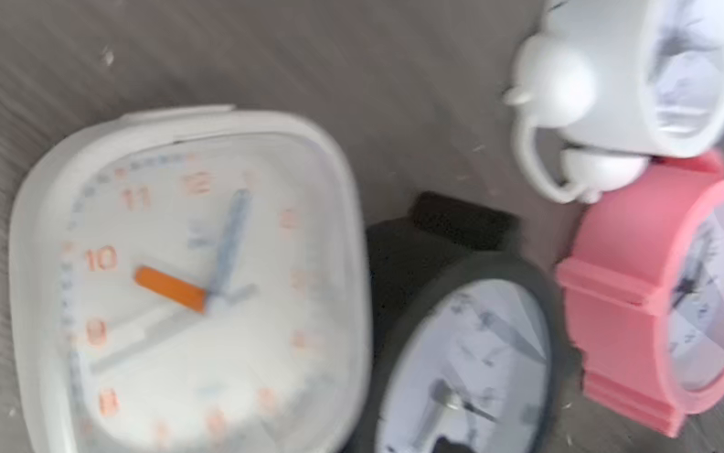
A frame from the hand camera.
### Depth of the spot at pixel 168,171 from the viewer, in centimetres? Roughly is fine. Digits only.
14

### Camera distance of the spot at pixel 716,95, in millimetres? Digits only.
288

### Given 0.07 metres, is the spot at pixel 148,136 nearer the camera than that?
No

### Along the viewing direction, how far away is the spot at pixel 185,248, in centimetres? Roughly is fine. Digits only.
15

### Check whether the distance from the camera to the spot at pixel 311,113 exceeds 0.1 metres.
Yes

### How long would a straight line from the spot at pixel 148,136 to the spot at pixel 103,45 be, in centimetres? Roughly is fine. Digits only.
4

